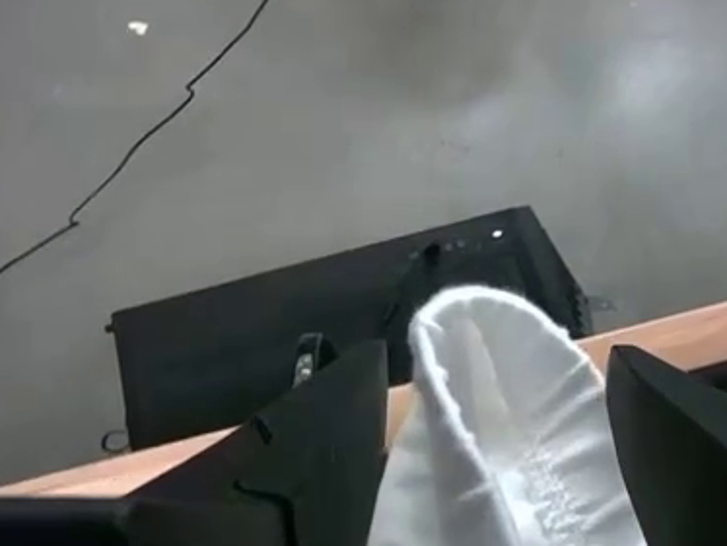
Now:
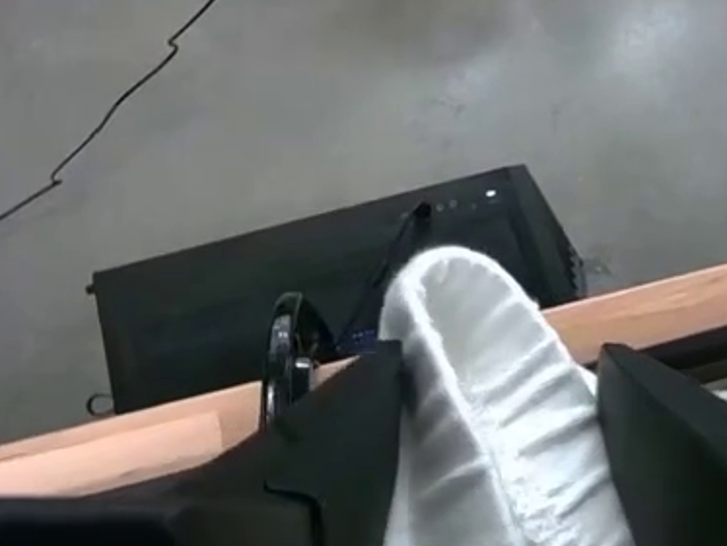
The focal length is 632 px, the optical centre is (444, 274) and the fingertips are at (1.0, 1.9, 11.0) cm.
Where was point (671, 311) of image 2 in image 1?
[673, 348]
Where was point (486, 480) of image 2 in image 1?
[497, 499]
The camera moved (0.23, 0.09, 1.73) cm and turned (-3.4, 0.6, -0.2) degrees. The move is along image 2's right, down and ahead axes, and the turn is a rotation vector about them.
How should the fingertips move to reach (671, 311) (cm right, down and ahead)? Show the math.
In image 1: (673, 348)
Lens distortion: small
Without the rotation = (673, 348) rotated by (3.4, -0.6, 0.2) degrees = (664, 311)
Shift in x = 664 − 671 = -7 px, too small to triangulate
Estimated depth ≈ 25.0 cm
Right of the camera = (x − centre x) × depth / focal length = (671 − 444) × 25.0 / 632 = 9.0 cm
Down from the camera = (y − centre y) × depth / focal length = (311 − 274) × 25.0 / 632 = 1.5 cm
Offset = (right, down, depth) − fingertips = (9.0, 1.5, 25.0) − (1.0, 1.9, 11.0) = (8.0, -0.4, 14.0) cm
Would the fingertips close on that exact spot? no
